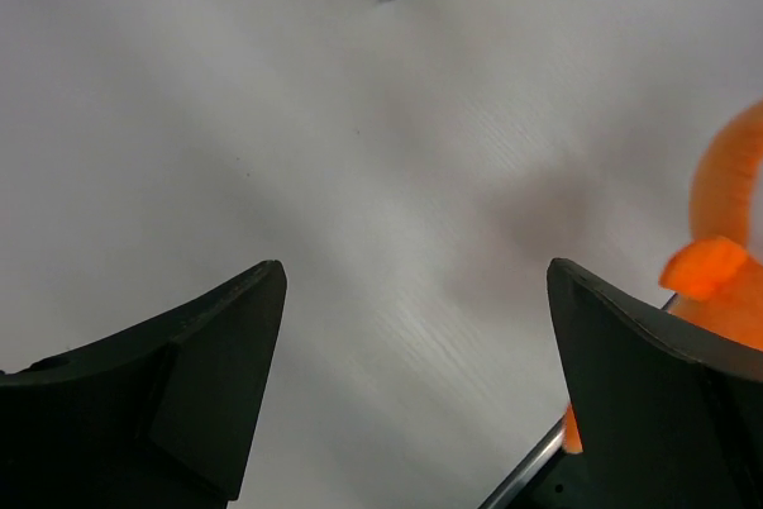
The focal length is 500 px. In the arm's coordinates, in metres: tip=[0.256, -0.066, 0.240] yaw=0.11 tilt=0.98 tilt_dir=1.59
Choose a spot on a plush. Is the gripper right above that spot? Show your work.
Plush: at (738, 279)
Spot straight below the gripper: (376, 265)
Gap right in the image ~ 0.150 m
Gap up in the image ~ -0.006 m
Image right, in the arm's axes = (cos(yaw), sin(yaw)) = (cos(0.11), sin(0.11)) = (0.994, 0.110)
Image up, in the arm's axes = (-sin(yaw), cos(yaw)) = (-0.110, 0.994)
Move = gap right * image right + gap up * image up = 0.150 * (0.994, 0.110) + (-0.006) * (-0.110, 0.994) = (0.150, 0.011) m
New position = tip + move = (0.256, -0.066) + (0.150, 0.011) = (0.406, -0.055) m
Distance to move = sqrt(0.150**2 + 0.011**2) = 0.150 m
Lined up (within 0.02 m)? 0.150 >= 0.02, so no
